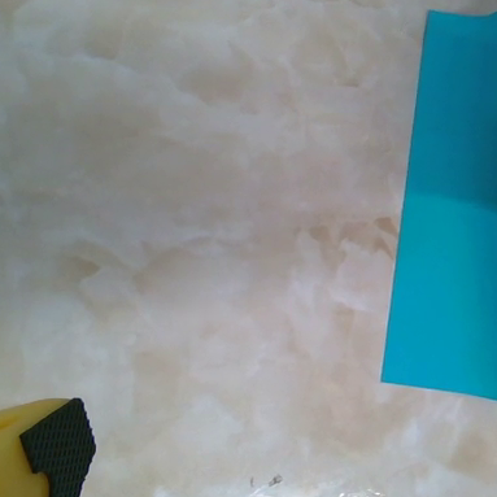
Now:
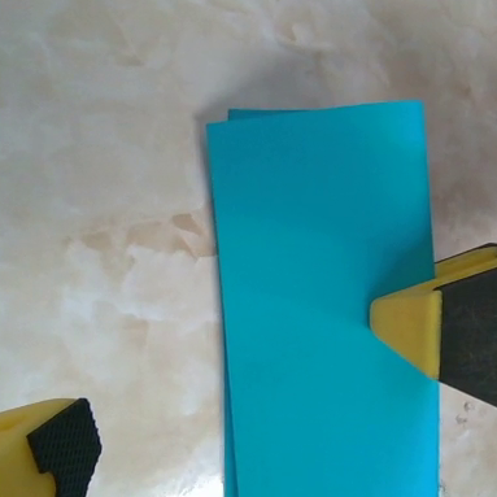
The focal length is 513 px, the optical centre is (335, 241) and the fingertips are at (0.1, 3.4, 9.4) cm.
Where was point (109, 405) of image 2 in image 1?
[319, 380]
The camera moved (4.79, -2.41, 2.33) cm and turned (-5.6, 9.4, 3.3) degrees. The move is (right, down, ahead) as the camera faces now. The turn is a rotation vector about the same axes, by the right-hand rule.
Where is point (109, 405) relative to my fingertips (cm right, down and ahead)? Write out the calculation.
Match in image 1: (319, 380)
Lens distortion: small
Without the rotation = (319, 380) rotated by (5.6, -9.4, -3.3) degrees = (241, 332)
Parallax in x = 241 - 109 = 132 px
Pixels from centre = 241 - 335 = -94 px
Depth = (focal length × move right - pixels from centre × move ahead) / parallax = (513 × 4.79 - (-94) × 2.33) / 132 = (2457.27 - (-219.02)) / 132 = 2676.29 / 132 = 20.3 cm
Right of the camera = (x - centre x) × depth / focal length = (109 - 335) × 20.3 / 513 = -8.9 cm
Down from the camera = (y - centre y) × depth / focal length = (405 - 241) × 20.3 / 513 = 6.5 cm
From the fingertips = (right, down, depth) - fingertips = (-8.9, 6.5, 20.3) - (0.1, 3.4, 9.4) = (-9.0, 3.1, 10.9) cm
Is that point where the fingertips would close? no
